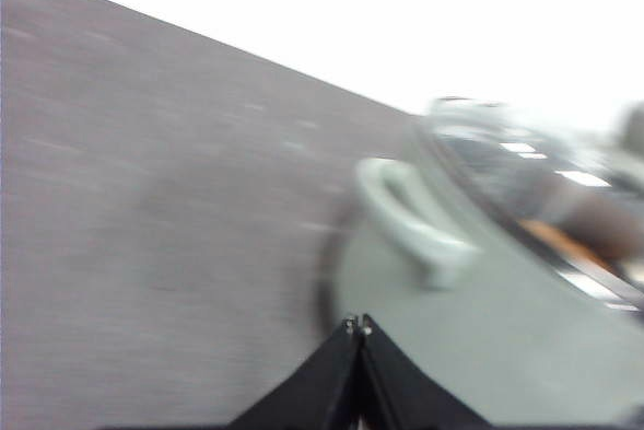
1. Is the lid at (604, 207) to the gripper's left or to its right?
Right
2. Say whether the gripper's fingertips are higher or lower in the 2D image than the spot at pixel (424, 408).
Higher
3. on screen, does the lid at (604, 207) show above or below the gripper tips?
Above
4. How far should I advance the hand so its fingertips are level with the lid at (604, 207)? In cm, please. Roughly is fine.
Roughly 24cm
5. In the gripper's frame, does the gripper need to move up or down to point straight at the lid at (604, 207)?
Down
